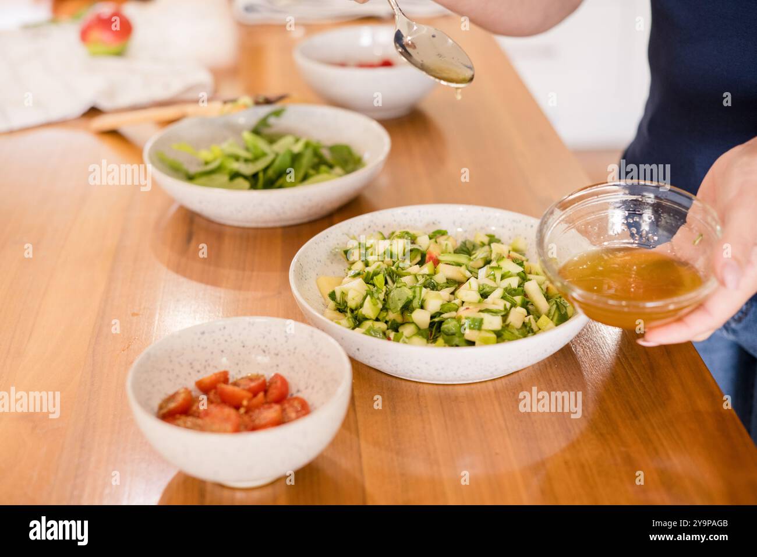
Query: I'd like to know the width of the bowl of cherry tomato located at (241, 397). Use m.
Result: 0.147 m
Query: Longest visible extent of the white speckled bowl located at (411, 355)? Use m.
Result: 0.207 m
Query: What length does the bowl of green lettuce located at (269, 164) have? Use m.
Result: 0.228 m
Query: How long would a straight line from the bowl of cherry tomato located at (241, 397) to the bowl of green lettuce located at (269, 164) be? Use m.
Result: 0.372 m
